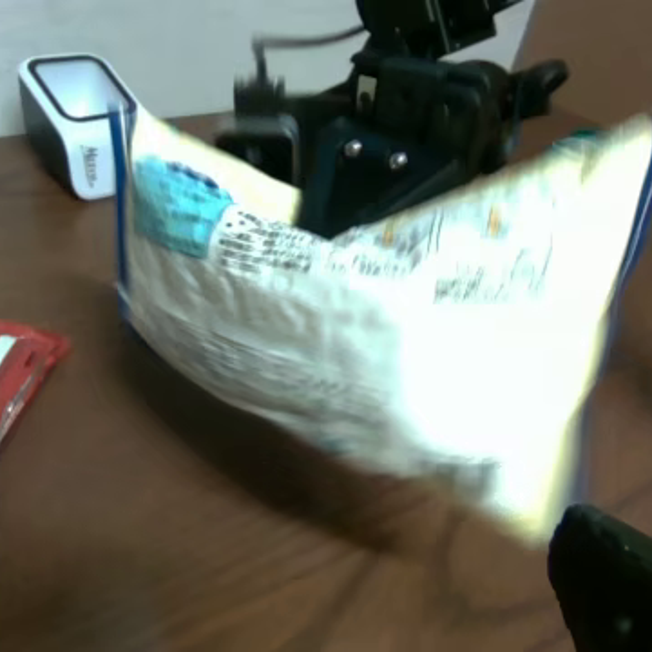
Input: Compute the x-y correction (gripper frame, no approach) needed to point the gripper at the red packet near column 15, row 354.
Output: It's 15.3 cm to the left and 10.0 cm down in the gripper's frame.
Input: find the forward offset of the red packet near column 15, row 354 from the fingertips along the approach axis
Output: Around 24.3 cm forward.
